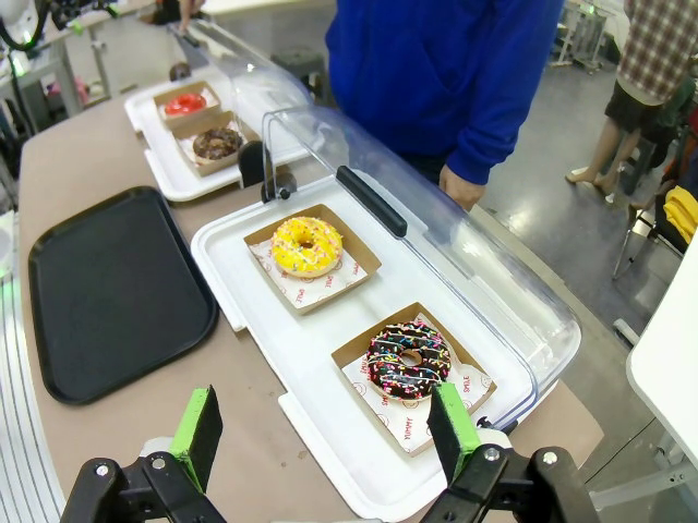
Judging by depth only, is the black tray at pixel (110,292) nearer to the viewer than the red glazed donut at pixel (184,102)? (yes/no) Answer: Yes
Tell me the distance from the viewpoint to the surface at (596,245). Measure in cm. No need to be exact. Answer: 186 cm
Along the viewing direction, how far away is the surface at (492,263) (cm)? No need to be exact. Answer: 33 cm
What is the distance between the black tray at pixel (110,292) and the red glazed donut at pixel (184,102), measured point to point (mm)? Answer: 473 mm
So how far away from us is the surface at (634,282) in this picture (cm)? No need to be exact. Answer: 170 cm
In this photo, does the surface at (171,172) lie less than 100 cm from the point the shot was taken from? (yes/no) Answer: Yes
